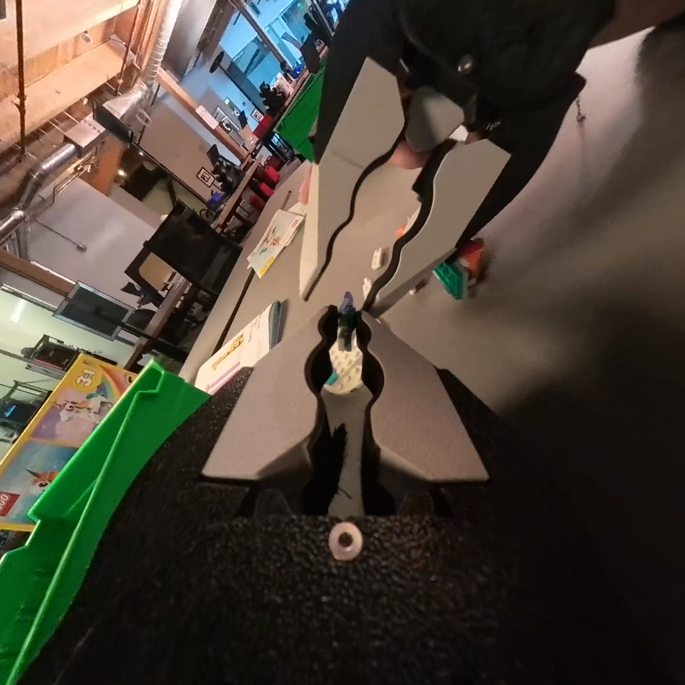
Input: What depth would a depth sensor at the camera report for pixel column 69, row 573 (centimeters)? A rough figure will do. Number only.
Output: 10
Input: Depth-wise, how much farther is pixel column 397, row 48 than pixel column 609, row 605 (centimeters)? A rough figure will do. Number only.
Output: 6
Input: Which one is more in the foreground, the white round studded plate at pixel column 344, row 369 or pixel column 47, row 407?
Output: white round studded plate at pixel column 344, row 369
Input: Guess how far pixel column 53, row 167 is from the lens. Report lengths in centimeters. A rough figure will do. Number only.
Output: 444
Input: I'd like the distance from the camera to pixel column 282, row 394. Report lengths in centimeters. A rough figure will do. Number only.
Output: 9
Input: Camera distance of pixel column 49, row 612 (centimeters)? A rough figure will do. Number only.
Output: 9
